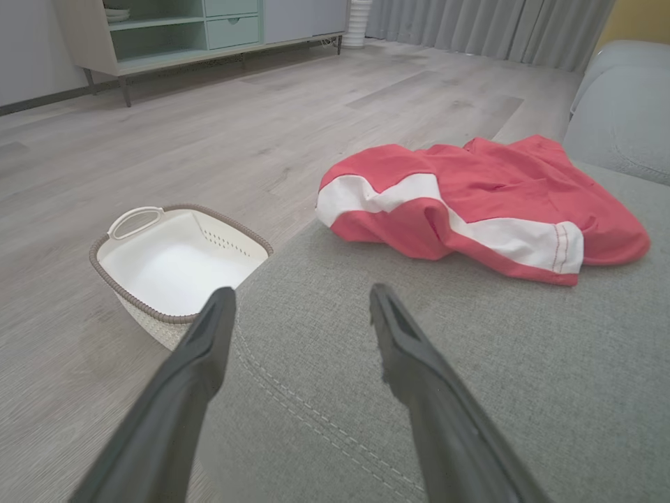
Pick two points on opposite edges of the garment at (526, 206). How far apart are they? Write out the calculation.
Actual span ~ 24.4 cm
Endpoints: (330, 169), (644, 229)
Span in the image = sqrt((644 - 330)**2 + (229 - 169)**2) = 320 px
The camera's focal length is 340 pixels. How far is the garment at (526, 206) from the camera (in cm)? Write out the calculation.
Distance from the camera = focal length * actual span / span in the image = 340 * 24.4 / 320 = 25.9 cm
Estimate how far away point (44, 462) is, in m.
0.472
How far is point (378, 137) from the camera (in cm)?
141.7
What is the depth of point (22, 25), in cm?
143.3
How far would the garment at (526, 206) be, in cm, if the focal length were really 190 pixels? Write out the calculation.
Distance from the camera = focal length * actual span / span in the image = 190 * 24.4 / 320 = 14.5 cm
